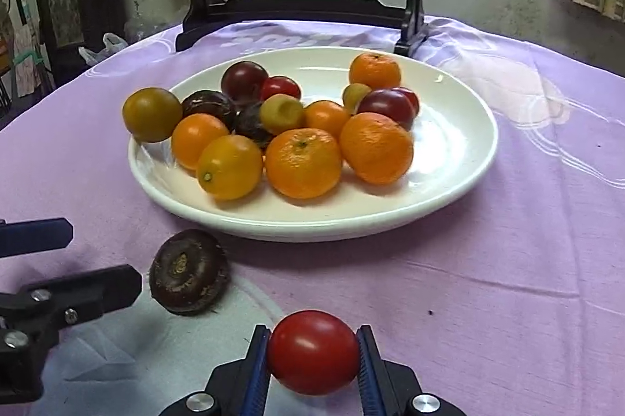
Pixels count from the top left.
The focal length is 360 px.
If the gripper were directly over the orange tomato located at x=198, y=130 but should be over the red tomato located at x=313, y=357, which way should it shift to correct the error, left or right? right
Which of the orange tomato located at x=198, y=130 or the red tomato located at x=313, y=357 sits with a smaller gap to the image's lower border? the red tomato
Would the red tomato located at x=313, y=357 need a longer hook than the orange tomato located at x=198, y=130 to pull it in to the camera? no
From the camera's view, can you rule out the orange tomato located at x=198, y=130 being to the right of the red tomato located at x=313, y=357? yes
